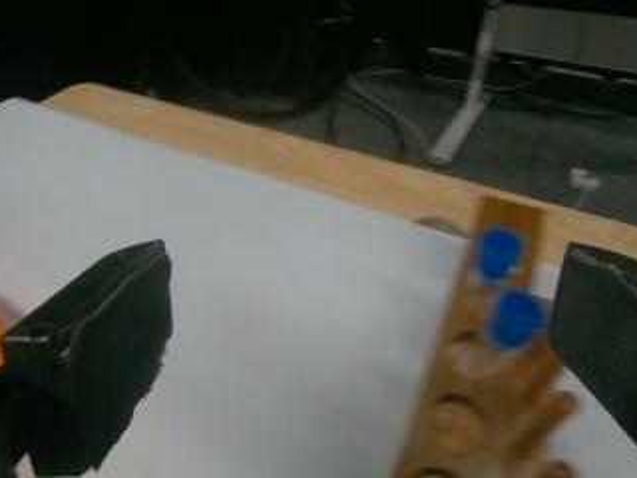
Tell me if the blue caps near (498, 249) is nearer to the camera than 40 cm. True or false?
true
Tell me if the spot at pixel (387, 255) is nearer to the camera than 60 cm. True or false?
true
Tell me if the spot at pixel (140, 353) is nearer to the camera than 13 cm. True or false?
true
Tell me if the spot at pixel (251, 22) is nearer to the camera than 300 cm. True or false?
true
